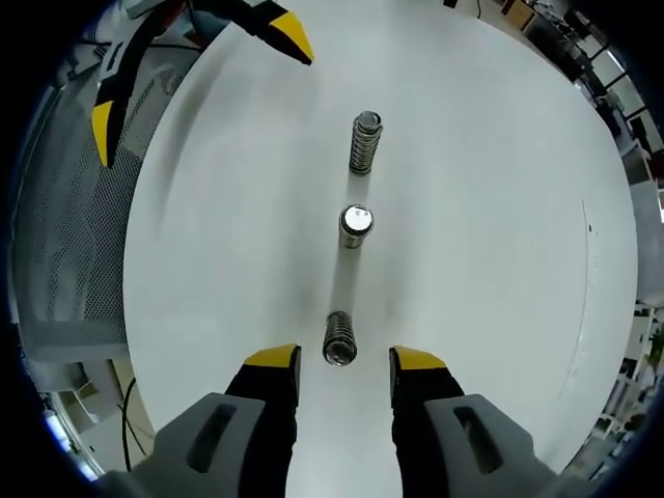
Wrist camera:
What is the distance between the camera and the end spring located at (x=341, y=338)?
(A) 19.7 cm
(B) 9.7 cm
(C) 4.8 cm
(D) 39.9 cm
(B) 9.7 cm
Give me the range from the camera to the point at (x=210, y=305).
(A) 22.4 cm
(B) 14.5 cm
(B) 14.5 cm
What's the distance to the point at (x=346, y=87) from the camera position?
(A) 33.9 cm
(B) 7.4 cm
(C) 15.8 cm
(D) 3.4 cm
(C) 15.8 cm
